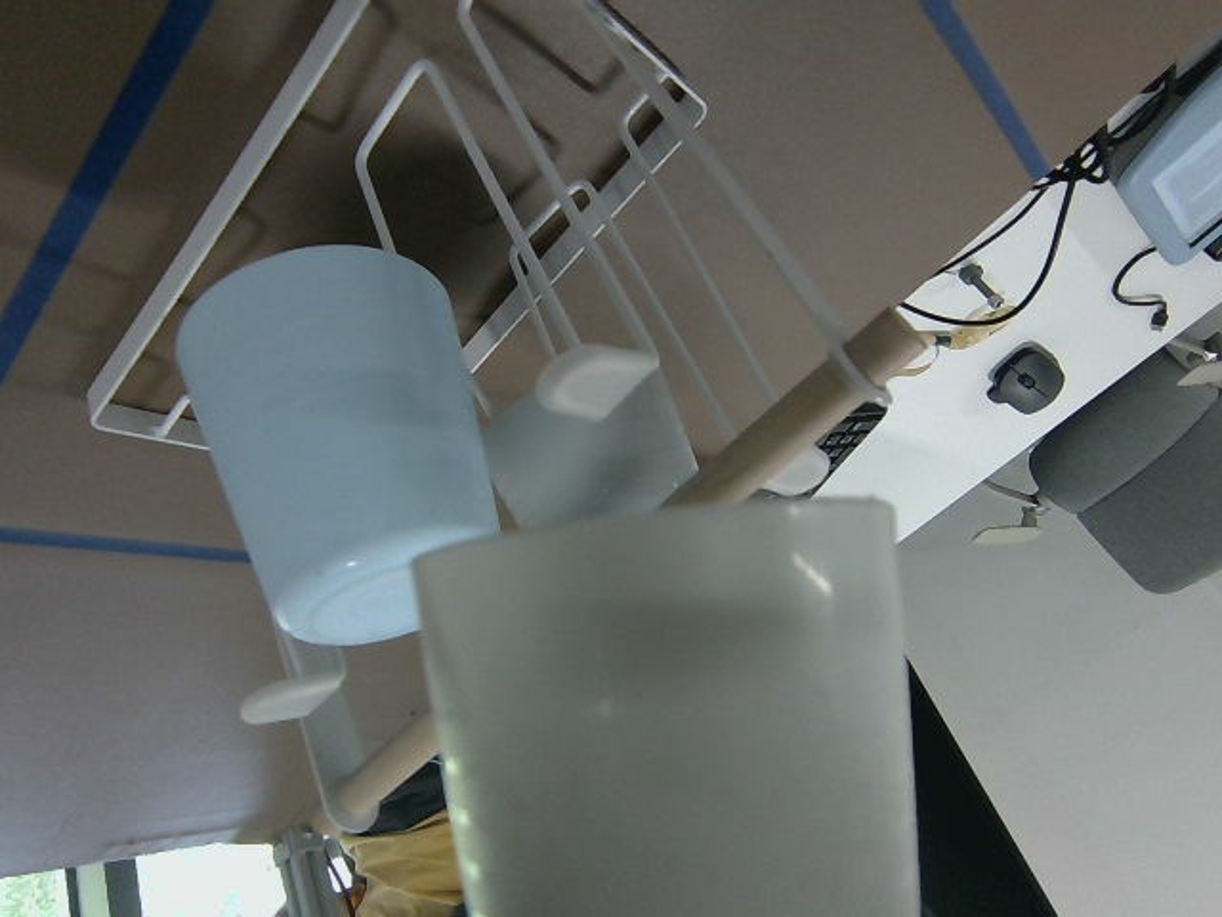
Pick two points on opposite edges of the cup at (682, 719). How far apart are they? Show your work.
Physical size ~ 6.4 cm
Edge pixels: (442, 737), (907, 704)
Size in the image = sqrt((907 - 442)**2 + (737 - 704)**2) = 466 px
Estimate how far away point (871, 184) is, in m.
0.43
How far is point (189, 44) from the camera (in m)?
0.25
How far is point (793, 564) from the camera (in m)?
0.11
